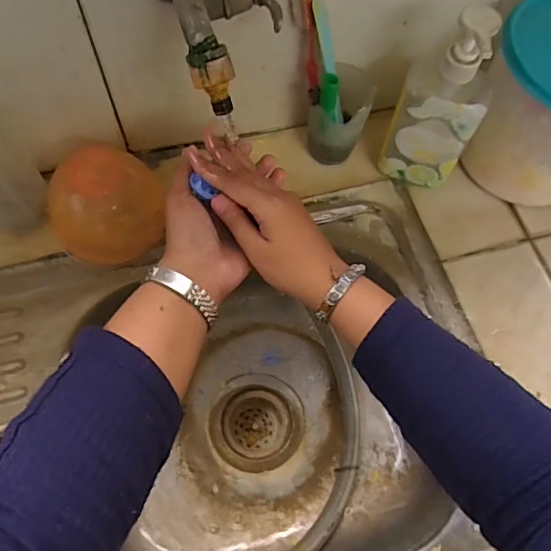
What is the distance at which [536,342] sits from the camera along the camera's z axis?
498 millimetres

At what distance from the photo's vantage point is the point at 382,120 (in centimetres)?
56.7

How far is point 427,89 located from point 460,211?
14.9cm

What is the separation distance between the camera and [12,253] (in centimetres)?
51.8

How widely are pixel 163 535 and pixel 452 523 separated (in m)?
0.281

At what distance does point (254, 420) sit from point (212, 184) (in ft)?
1.166

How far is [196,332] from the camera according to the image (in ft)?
1.166

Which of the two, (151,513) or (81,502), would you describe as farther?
(151,513)

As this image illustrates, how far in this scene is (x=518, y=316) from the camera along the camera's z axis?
50.8 centimetres

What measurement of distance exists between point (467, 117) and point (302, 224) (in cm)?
21.0

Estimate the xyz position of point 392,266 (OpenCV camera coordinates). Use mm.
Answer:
(126, -10, 542)

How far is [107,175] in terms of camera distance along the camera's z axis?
0.478 meters

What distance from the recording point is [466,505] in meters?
0.342

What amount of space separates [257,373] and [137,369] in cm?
29.8

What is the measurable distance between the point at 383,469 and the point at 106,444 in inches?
14.20

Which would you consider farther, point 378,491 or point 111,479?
point 378,491

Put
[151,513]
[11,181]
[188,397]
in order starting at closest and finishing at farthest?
[11,181] → [151,513] → [188,397]

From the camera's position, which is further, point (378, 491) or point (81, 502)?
point (378, 491)

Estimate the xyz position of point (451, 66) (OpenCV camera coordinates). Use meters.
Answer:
(0.155, -0.184, 0.444)

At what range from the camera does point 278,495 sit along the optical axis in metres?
0.539

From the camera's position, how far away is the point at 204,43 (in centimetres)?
35.5

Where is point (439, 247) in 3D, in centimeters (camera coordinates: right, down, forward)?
(17.6, -3.1, 53.8)

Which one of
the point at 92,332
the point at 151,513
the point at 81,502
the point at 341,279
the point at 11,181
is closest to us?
the point at 81,502
